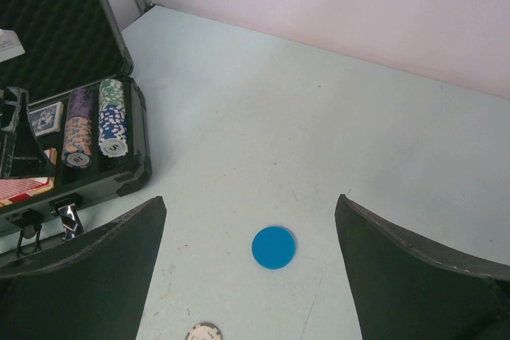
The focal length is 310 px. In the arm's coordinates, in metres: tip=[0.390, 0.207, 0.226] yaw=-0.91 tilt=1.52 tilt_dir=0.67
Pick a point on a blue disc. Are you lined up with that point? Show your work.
Blue disc: at (273, 246)
Going straight down, the gripper lands at: (287, 304)
Offset right in the picture ≈ -0.013 m
Offset up in the picture ≈ 0.063 m
Picture right, in the arm's axes = (cos(yaw), sin(yaw)) = (cos(-0.91), sin(-0.91)) = (0.614, -0.790)
Picture up, in the arm's axes = (-sin(yaw), cos(yaw)) = (0.790, 0.614)
Move = offset right · picture right + offset up · picture up = -0.013 · (0.614, -0.790) + 0.063 · (0.790, 0.614) = (0.042, 0.049) m
Goal = tip + move = (0.390, 0.207) + (0.042, 0.049) = (0.432, 0.256) m
Length of the move = √(0.042² + 0.049²) = 0.065 m
Lined up (within 0.02 m)? 0.065 ≥ 0.02, so no
